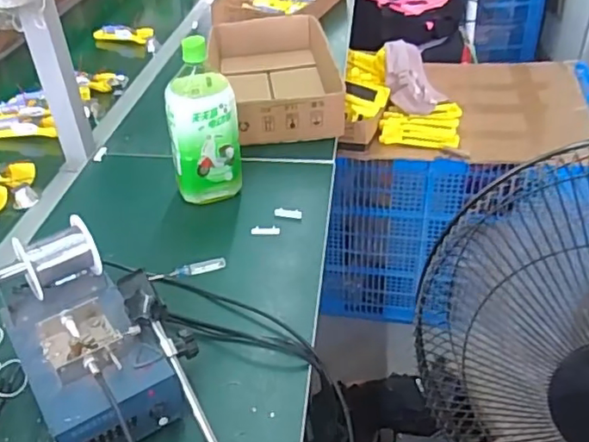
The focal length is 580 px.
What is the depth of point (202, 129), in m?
0.745
